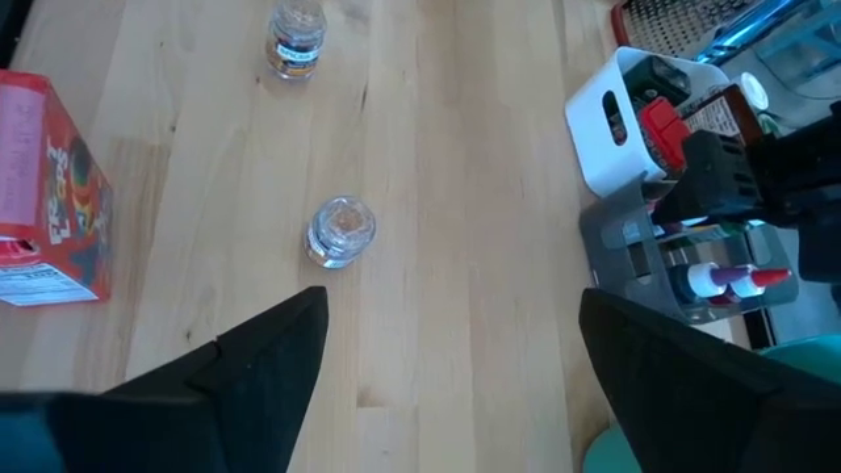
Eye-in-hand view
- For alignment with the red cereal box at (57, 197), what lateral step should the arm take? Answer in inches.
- Left by 6.4 inches.
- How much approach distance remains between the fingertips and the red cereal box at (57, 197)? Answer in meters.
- ~0.076 meters.
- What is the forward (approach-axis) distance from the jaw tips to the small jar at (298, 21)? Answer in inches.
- ~9.5 inches.
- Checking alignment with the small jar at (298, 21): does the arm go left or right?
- Left.
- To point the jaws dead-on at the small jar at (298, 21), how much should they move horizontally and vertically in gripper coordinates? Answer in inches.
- Left by 3.8 inches and up by 3.6 inches.
